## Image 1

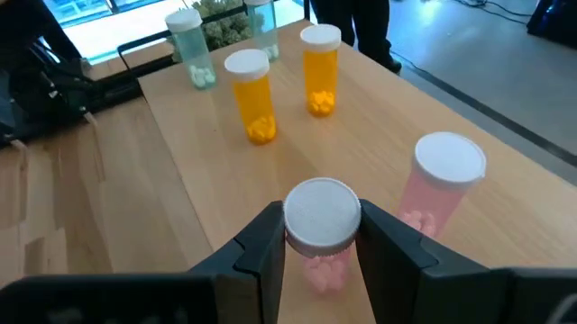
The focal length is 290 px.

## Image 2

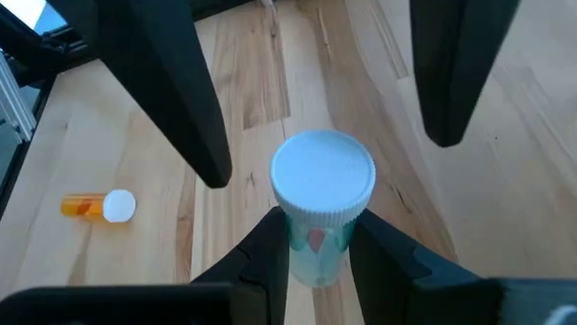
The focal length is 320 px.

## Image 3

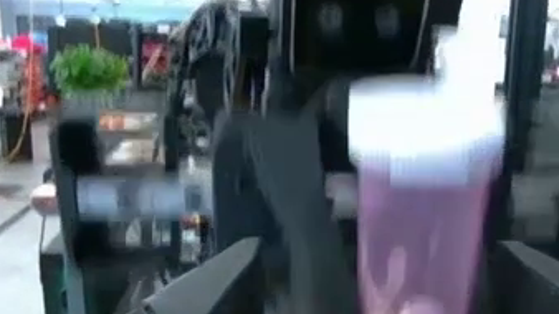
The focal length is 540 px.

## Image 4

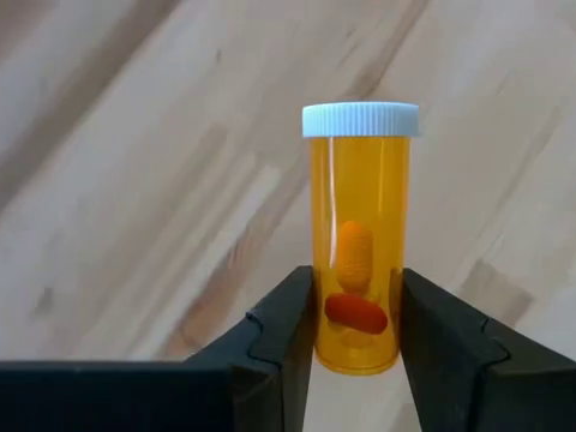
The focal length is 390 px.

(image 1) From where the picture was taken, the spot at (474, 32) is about 222.9 cm away.
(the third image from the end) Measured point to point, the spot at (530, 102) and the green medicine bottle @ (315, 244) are 20.0 cm apart.
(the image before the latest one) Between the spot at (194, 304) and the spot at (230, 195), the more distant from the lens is the spot at (230, 195).
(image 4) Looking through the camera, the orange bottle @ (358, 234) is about 8.8 cm away.
